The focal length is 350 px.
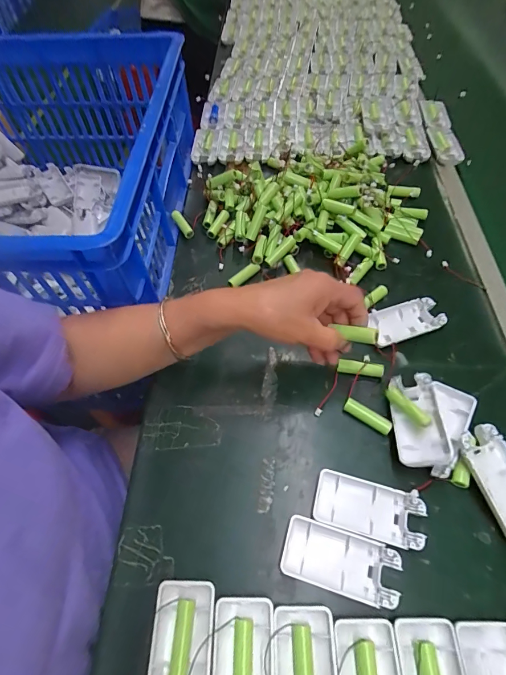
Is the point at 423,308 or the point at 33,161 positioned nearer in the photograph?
the point at 423,308

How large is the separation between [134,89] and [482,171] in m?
0.76

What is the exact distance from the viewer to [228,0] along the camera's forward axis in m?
1.12

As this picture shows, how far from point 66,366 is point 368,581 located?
1.034 feet

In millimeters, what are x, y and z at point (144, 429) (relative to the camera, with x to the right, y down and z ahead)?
(-112, 95, 366)

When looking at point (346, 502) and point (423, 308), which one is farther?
point (423, 308)

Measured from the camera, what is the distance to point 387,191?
1.818 ft

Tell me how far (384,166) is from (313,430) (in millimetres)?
462

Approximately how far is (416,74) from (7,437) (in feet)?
3.14

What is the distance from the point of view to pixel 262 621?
27.8cm

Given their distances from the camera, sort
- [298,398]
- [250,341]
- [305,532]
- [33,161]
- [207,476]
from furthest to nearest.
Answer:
1. [33,161]
2. [250,341]
3. [298,398]
4. [207,476]
5. [305,532]

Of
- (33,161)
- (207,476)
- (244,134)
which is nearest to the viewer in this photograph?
(207,476)

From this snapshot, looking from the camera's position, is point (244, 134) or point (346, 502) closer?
point (346, 502)

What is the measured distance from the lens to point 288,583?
0.29 m

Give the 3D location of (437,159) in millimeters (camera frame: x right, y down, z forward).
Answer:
(316, -304, 603)

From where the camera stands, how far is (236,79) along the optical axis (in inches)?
29.91

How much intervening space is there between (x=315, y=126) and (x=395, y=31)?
1.853 ft

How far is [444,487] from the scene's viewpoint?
33.1cm

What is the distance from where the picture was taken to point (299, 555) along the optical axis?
0.30m

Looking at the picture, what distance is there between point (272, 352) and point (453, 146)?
20.09 inches

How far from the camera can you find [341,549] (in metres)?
0.30

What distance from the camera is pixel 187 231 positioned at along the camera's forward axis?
1.695 ft

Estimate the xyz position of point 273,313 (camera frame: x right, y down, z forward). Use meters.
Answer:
(0.017, -0.020, 0.293)
